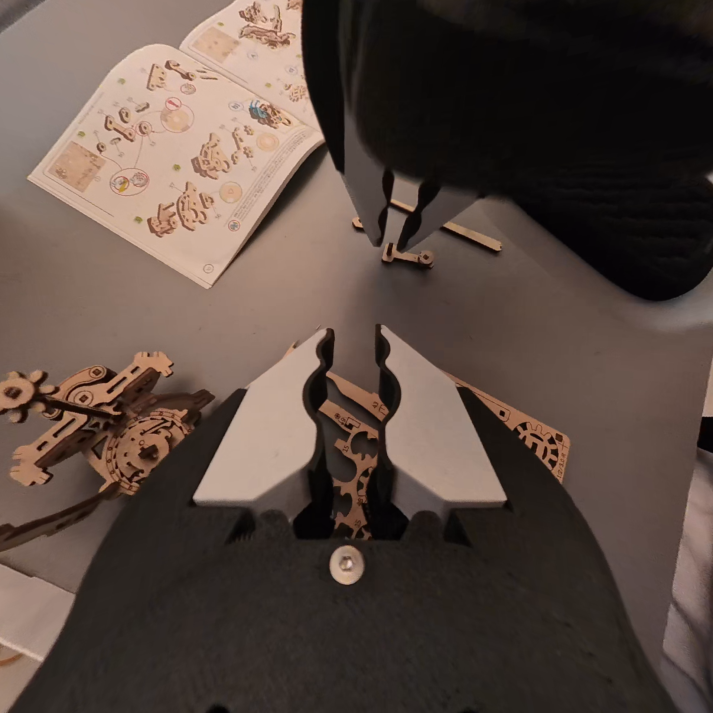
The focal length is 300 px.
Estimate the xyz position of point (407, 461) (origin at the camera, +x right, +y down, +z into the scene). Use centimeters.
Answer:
(1.2, 2.5, 7.2)

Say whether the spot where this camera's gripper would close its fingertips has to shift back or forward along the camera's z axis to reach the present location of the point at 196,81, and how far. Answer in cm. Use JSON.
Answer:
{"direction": "forward", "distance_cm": 6.0}

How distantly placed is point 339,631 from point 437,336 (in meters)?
0.178

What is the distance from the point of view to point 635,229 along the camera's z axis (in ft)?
0.719

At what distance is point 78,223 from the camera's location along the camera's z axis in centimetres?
19.3

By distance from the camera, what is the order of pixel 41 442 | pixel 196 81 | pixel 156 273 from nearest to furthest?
pixel 41 442
pixel 156 273
pixel 196 81

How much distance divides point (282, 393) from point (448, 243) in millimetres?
185

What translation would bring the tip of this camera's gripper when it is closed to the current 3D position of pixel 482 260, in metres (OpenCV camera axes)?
(0.094, -0.057, 0.069)

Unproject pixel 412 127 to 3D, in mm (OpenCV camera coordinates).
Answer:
(9, -35, 46)

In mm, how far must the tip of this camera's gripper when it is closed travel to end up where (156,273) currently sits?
139

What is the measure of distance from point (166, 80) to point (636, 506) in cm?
42.3

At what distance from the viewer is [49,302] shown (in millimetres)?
179

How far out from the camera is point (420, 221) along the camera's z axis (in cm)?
16.1

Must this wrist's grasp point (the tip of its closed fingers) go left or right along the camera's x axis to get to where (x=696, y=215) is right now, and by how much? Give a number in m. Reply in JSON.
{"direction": "right", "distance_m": 0.261}

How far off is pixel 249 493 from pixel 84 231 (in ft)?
0.745

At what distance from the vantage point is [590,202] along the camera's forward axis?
0.726 feet

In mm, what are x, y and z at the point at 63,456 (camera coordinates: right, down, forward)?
(-135, 46, 138)

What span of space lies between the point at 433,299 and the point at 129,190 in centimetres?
21.7

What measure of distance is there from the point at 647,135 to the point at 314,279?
0.177 metres

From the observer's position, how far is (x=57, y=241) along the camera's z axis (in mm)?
189

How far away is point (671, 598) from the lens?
179 mm

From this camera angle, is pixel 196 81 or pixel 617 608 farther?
pixel 196 81

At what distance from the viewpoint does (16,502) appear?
0.154m

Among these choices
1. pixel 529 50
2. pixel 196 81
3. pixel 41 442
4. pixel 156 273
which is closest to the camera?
pixel 529 50

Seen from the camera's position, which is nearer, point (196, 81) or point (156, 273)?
point (156, 273)

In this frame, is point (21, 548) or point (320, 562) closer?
point (320, 562)

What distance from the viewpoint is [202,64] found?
0.228 metres
